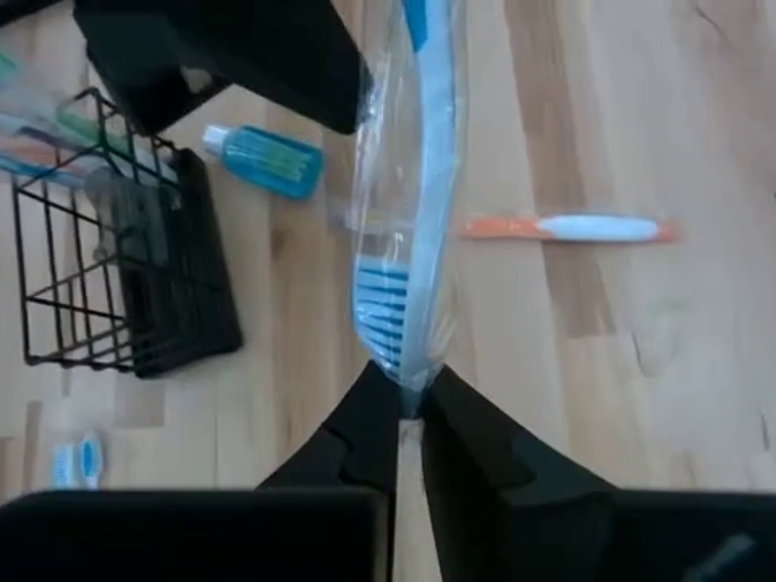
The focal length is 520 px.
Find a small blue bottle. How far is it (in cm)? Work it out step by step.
Position in the image: (272, 160)
Opposite edges: (252, 182), (269, 133)
Size in the image = sqrt((269 - 252)**2 + (182 - 133)**2) = 52 px
Actual size ~ 3.5 cm
Distance = focal length * actual size / size in the image = 520 * 3.5 / 52 = 35.0 cm
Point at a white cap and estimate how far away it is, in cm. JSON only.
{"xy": [215, 134], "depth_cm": 37.3}
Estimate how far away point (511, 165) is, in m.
0.314
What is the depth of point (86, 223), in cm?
42.9
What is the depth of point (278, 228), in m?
0.362
